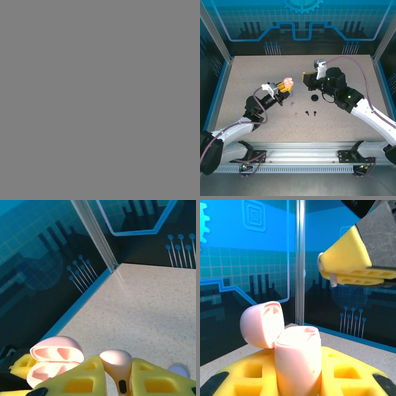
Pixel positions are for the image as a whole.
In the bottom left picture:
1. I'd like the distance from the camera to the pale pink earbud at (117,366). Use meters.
0.082 meters
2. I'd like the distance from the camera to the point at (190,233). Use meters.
0.537 meters
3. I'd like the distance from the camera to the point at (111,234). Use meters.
0.785 meters
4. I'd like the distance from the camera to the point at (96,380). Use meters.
0.068 meters
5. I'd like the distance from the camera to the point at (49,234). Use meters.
0.709 meters
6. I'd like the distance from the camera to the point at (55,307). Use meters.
0.783 meters
